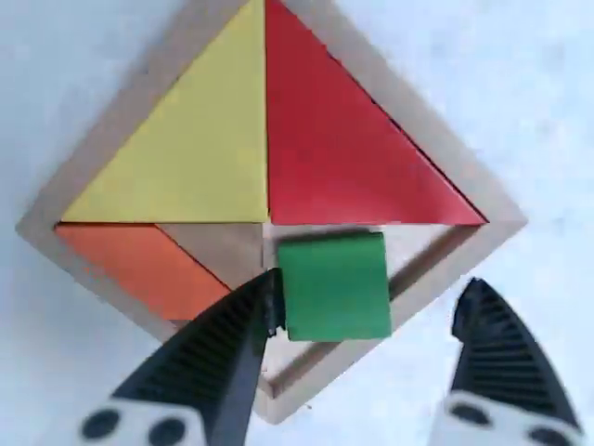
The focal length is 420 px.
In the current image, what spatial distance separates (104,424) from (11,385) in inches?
5.16

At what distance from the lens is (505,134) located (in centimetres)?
13.1

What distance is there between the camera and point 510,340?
0.313 ft

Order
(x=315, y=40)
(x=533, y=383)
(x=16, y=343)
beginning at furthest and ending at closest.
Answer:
(x=16, y=343) > (x=315, y=40) > (x=533, y=383)

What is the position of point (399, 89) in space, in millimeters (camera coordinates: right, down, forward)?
(26, -38, 119)

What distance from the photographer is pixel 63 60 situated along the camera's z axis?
0.414ft

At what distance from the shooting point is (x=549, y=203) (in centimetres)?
13.8

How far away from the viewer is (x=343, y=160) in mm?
125

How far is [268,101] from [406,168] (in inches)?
1.79

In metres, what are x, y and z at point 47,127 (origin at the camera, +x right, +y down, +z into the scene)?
(-0.083, -0.030, 0.133)

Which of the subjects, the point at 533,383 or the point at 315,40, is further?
the point at 315,40

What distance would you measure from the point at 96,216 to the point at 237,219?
45mm

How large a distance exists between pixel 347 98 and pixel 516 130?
0.055m

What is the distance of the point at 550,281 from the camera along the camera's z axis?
147mm

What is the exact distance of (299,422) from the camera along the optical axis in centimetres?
17.1

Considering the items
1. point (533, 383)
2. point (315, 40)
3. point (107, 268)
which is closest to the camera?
point (533, 383)

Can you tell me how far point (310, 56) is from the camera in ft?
0.381

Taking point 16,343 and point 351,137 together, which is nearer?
point 351,137

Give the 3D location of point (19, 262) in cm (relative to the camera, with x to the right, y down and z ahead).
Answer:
(-10.3, 1.4, 14.9)

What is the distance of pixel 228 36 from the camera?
115mm

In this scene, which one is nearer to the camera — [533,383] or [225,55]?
[533,383]

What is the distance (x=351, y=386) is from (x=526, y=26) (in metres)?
0.136

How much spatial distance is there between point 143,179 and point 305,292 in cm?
6.1
